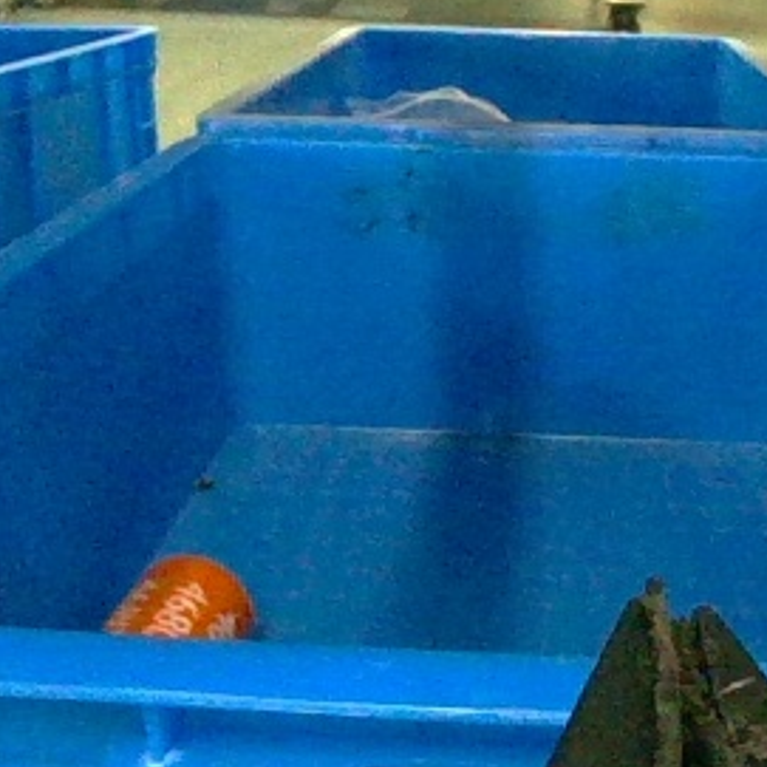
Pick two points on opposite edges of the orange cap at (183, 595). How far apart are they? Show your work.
Real span ≈ 4.4 cm
Endpoints: (128, 595), (250, 595)
Span in pixels = 250 - 128 = 122 px
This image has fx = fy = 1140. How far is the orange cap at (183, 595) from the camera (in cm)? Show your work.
Depth = focal length * real span / span in pixels = 1140 * 4.4 / 122 = 41.1 cm
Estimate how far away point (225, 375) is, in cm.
58.0
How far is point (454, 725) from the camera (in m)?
0.17
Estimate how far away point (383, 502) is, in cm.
54.4
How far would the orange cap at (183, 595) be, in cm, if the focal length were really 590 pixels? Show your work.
Depth = focal length * real span / span in pixels = 590 * 4.4 / 122 = 21.3 cm
